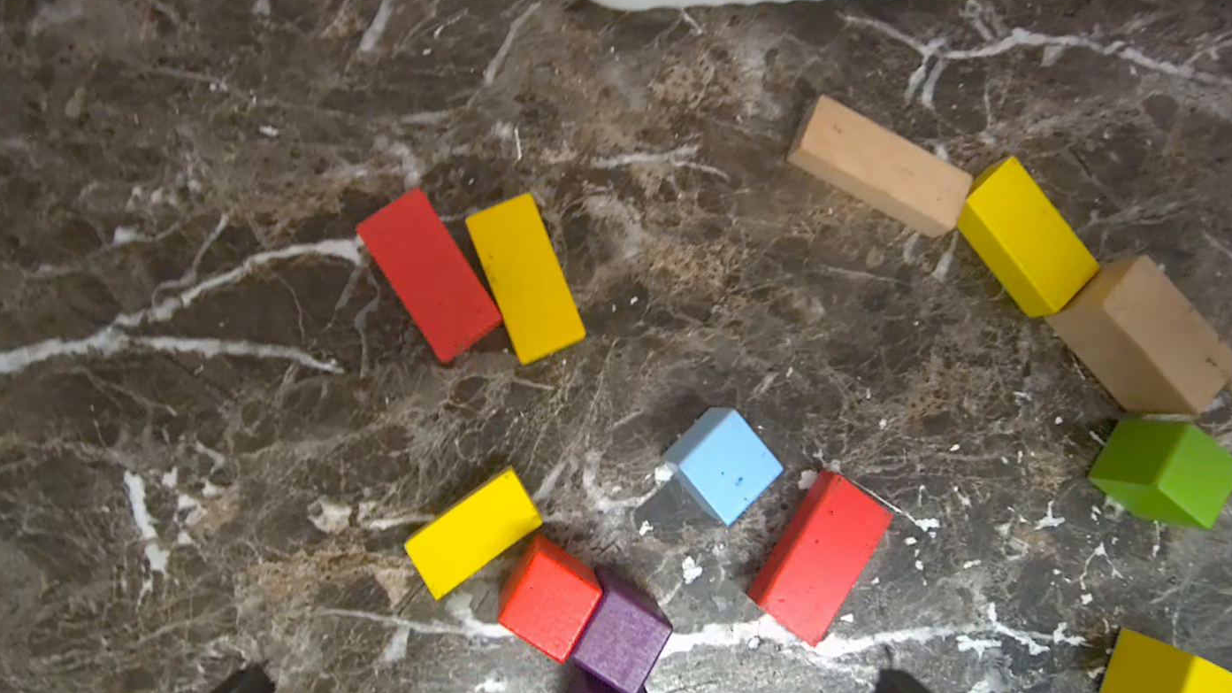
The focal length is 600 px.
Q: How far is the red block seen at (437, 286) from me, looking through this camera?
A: 23.3 cm
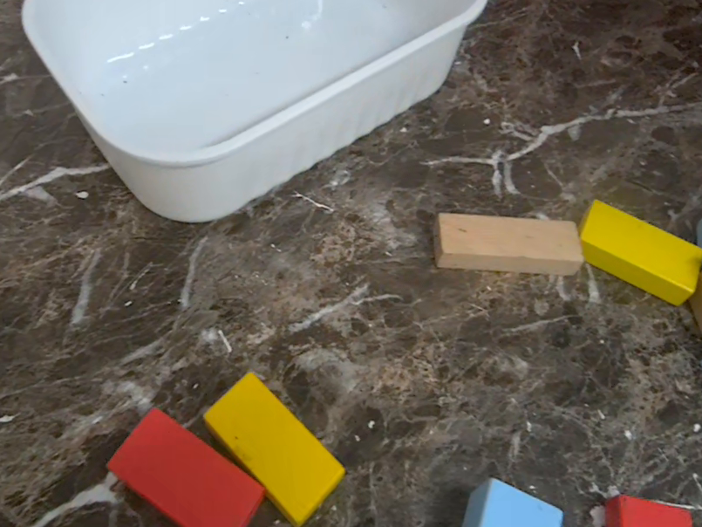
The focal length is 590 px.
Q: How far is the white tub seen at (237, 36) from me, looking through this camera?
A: 39.1 cm
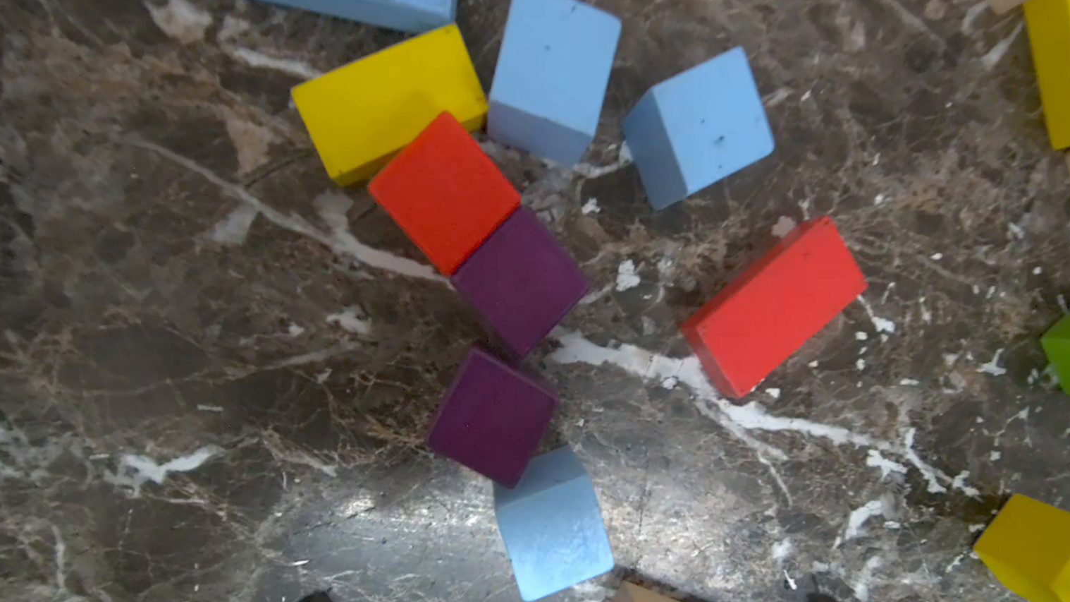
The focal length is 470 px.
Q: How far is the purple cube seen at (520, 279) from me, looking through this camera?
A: 13.1 cm
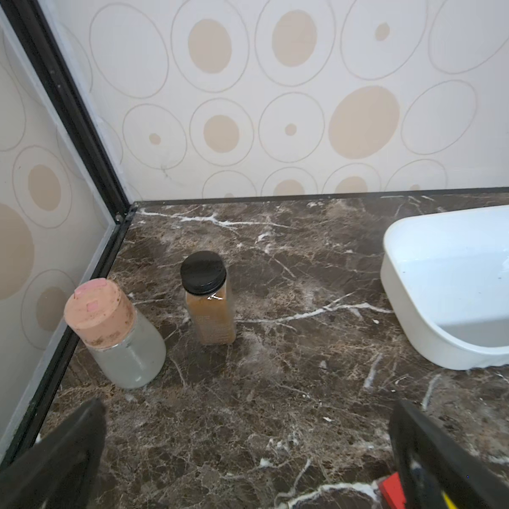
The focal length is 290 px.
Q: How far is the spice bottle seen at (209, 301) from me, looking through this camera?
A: 26.9 cm
